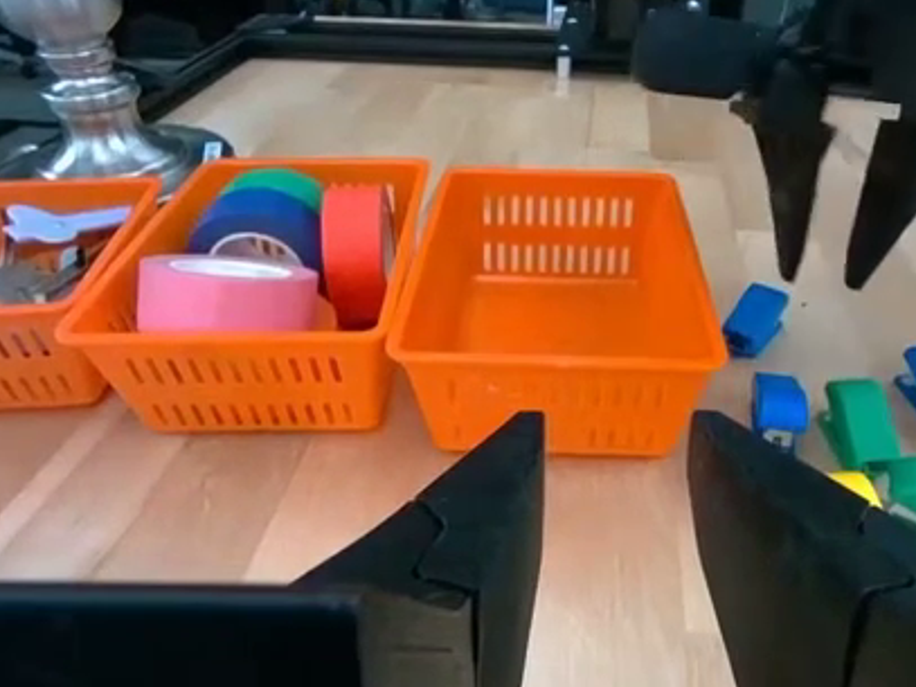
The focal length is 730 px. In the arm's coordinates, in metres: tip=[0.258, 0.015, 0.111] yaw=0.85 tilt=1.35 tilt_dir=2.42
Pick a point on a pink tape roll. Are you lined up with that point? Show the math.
Pink tape roll: at (208, 293)
Spot straight below the gripper: below the picture
Offset right in the picture ≈ -0.131 m
Offset up in the picture ≈ 0.142 m
Picture right, in the arm's axes = (cos(yaw), sin(yaw)) = (cos(0.85), sin(0.85)) = (0.660, 0.751)
Picture up, in the arm's axes = (-sin(yaw), cos(yaw)) = (-0.751, 0.660)
Move = offset right × picture right + offset up × picture up = -0.131 × (0.660, 0.751) + 0.142 × (-0.751, 0.660) = (-0.193, -0.005) m
Target = tip + move = (0.258, 0.015) + (-0.193, -0.005) = (0.065, 0.010) m
Length of the move = √((-0.193)² + (-0.005)²) = 0.193 m
Lined up (within 0.02 m)? 0.193 ≥ 0.02, so no
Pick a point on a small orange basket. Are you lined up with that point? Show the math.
Small orange basket: at (557, 323)
Spot straight below the gripper: below the picture
Offset right in the picture ≈ -0.003 m
Offset up in the picture ≈ 0.223 m
Picture right, in the arm's axes = (cos(yaw), sin(yaw)) = (cos(0.85), sin(0.85)) = (0.660, 0.751)
Picture up, in the arm's axes = (-sin(yaw), cos(yaw)) = (-0.751, 0.660)
Move = offset right × picture right + offset up × picture up = -0.003 × (0.660, 0.751) + 0.223 × (-0.751, 0.660) = (-0.169, 0.145) m
Target = tip + move = (0.258, 0.015) + (-0.169, 0.145) = (0.089, 0.160) m
Length of the move = √((-0.169)² + 0.145²) = 0.223 m
Lined up (within 0.02 m)? 0.223 ≥ 0.02, so no
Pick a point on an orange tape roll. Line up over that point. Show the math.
Orange tape roll: at (356, 226)
Spot straight below the gripper: below the picture
Offset right in the picture ≈ -0.094 m
Offset up in the picture ≈ 0.210 m
Picture right, in the arm's axes = (cos(yaw), sin(yaw)) = (cos(0.85), sin(0.85)) = (0.660, 0.751)
Picture up, in the arm's axes = (-sin(yaw), cos(yaw)) = (-0.751, 0.660)
Move = offset right × picture right + offset up × picture up = -0.094 × (0.660, 0.751) + 0.210 × (-0.751, 0.660) = (-0.220, 0.068) m
Target = tip + move = (0.258, 0.015) + (-0.220, 0.068) = (0.038, 0.083) m
Length of the move = √((-0.220)² + 0.068²) = 0.230 m
Lined up before the move (within 0.02 m)? 0.230 ≥ 0.02, so no
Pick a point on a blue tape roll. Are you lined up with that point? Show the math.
Blue tape roll: at (257, 210)
Spot straight below the gripper: below the picture
Offset right in the picture ≈ -0.137 m
Offset up in the picture ≈ 0.212 m
Picture right, in the arm's axes = (cos(yaw), sin(yaw)) = (cos(0.85), sin(0.85)) = (0.660, 0.751)
Picture up, in the arm's axes = (-sin(yaw), cos(yaw)) = (-0.751, 0.660)
Move = offset right × picture right + offset up × picture up = -0.137 × (0.660, 0.751) + 0.212 × (-0.751, 0.660) = (-0.250, 0.037) m
Target = tip + move = (0.258, 0.015) + (-0.250, 0.037) = (0.008, 0.052) m
Length of the move = √((-0.250)² + 0.037²) = 0.253 m
Lined up (within 0.02 m)? 0.253 ≥ 0.02, so no
